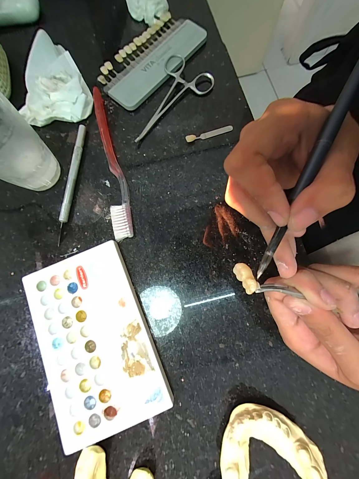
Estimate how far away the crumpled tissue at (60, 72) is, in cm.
21.9
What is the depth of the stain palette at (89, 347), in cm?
16.9
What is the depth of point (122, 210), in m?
0.197
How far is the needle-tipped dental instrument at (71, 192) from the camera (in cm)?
20.2
